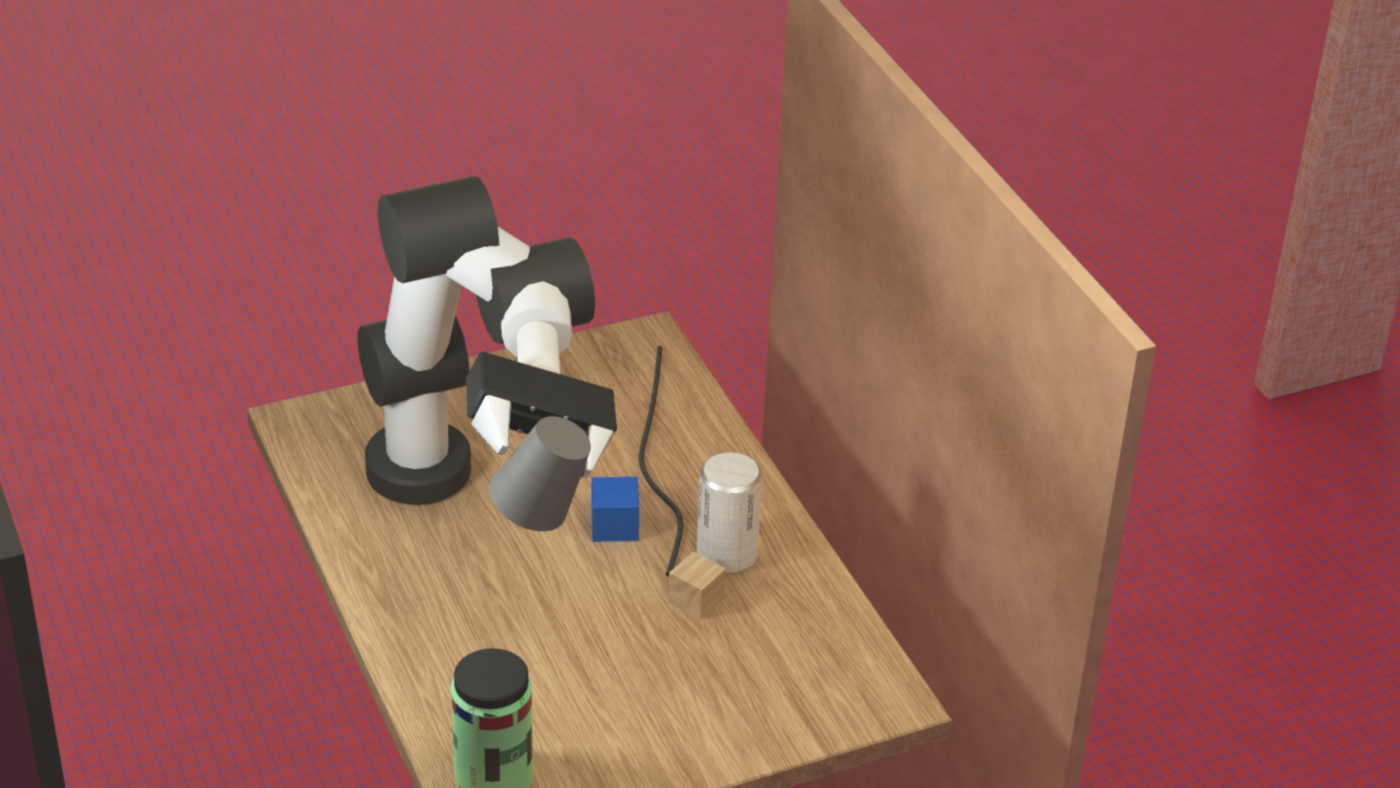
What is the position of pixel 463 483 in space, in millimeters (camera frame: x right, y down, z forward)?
(-264, 100, 2898)

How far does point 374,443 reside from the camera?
2908 millimetres

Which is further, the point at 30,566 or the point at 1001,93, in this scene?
the point at 1001,93

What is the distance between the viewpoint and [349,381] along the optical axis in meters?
4.234

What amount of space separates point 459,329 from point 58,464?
146.5 centimetres

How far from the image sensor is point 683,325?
4.380m

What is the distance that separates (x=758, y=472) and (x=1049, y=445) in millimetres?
320

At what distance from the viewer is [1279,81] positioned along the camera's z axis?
5057 mm

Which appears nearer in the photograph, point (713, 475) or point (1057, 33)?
point (713, 475)

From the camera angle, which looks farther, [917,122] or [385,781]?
[385,781]

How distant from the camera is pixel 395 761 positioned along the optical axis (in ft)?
11.738

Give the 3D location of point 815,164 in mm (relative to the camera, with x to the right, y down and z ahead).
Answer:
(134, -267, 3020)

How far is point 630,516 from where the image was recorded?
2821 mm

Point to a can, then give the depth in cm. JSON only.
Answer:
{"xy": [729, 511], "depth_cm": 274.8}

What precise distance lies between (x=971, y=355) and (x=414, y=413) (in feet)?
1.989

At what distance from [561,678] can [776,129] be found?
234.7 centimetres

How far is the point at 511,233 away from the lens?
15.013 ft

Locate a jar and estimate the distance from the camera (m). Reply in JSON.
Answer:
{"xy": [492, 721], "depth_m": 2.460}

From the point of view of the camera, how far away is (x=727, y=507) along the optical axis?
274.4 cm
